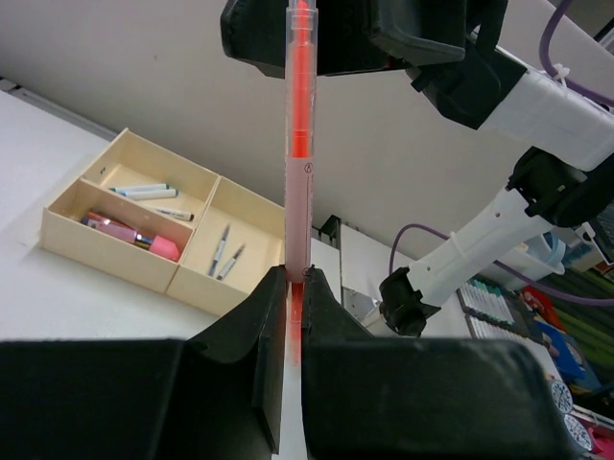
The point at (x=172, y=91) is at a depth of 708 millimeters.
From the lens, the point at (x=407, y=126) is about 744 millimeters away.
The distance from the camera to the point at (x=477, y=210) comes out to 869 millimeters.
Between the point at (x=6, y=237) and the point at (x=167, y=214), the distance is 211 millimeters.
The distance from the point at (x=172, y=91) to the point at (x=477, y=210) is 703 millimeters.
Relative to the camera, the point at (x=6, y=237) sits at a depth of 461 millimeters.
Of the point at (x=470, y=434) and the point at (x=167, y=214), the camera is closer to the point at (x=470, y=434).
The distance between the lens and the point at (x=478, y=380) is 31 millimeters.
